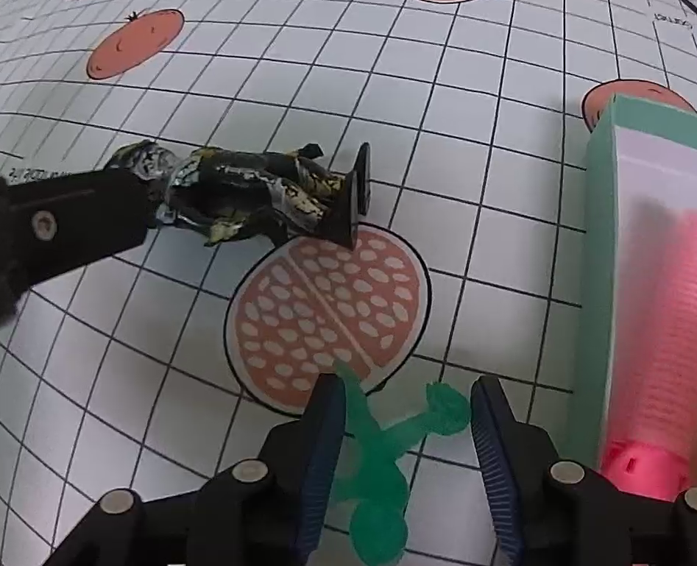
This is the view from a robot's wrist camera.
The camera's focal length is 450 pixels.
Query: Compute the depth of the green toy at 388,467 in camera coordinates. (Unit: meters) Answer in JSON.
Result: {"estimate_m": 0.121}
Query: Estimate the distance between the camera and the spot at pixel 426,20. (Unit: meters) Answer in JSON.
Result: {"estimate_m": 0.197}
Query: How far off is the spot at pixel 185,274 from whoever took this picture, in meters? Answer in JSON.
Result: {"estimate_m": 0.155}
